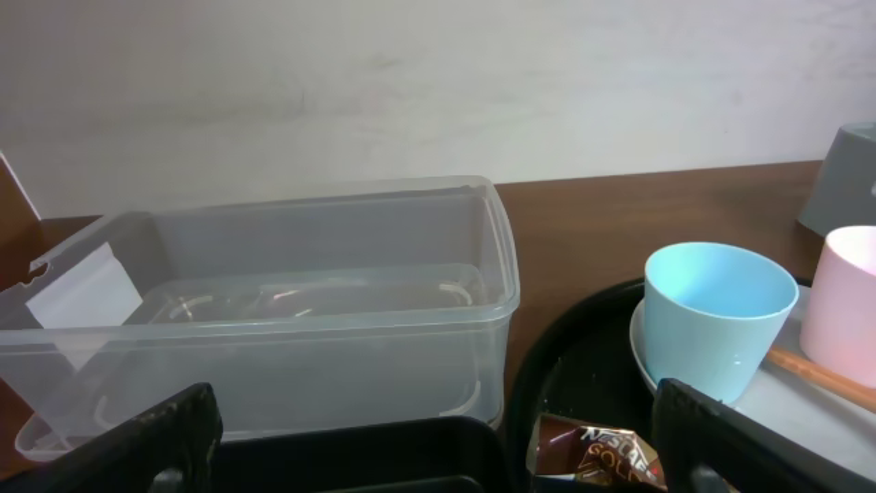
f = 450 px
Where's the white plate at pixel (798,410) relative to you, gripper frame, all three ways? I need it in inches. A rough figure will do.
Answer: 9 in to the right, 5 in down, 5 in forward
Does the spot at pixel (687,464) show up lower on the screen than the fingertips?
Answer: yes
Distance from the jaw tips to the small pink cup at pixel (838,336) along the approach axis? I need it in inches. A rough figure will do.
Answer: about 6 in
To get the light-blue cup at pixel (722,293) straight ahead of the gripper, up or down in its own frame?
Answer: down
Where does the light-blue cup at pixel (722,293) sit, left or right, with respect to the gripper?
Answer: right
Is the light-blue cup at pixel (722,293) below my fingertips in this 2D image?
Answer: no
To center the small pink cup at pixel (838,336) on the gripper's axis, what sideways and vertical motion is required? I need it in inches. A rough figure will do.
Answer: 10 in to the right, 4 in down
